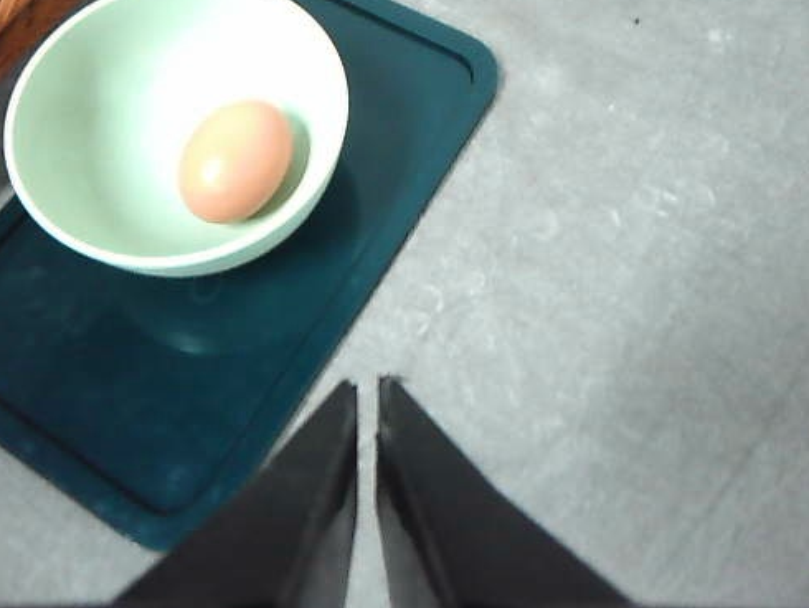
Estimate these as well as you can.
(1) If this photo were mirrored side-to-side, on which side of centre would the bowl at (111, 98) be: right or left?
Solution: Right
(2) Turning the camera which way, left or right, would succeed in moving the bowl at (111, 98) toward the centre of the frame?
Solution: Left
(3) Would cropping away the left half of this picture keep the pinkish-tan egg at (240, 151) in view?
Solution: No
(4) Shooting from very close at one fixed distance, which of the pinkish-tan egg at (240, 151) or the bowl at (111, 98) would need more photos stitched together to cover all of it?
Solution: The bowl
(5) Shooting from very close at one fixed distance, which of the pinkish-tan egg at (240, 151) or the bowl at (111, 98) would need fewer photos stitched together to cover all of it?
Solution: The pinkish-tan egg
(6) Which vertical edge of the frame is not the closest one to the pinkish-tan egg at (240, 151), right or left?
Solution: Right
